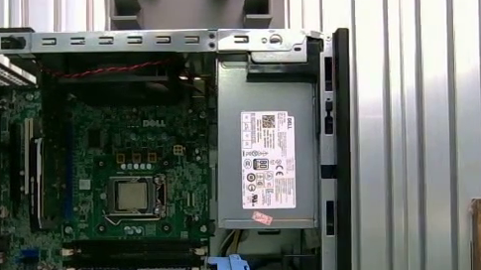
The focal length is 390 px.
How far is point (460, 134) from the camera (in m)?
0.470
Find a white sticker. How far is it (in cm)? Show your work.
Pixel: (267, 146)
Edges: (267, 111), (269, 207)
Span in pixels = sqrt((269 - 267)^2 + (207 - 111)^2) = 96 px
Physical span: about 7.7 cm
Depth = focal length * physical span / span in pixels = 390 * 7.7 / 96 = 31.3 cm
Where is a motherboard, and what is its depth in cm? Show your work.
Pixel: (106, 178)
Edges: (1, 191), (208, 193)
Span in pixels = sqrt((208 - 1)^2 + (193 - 191)^2) = 207 px
Physical span: about 24.2 cm
Depth = focal length * physical span / span in pixels = 390 * 24.2 / 207 = 45.6 cm
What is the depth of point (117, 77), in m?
0.316
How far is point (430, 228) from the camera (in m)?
0.470
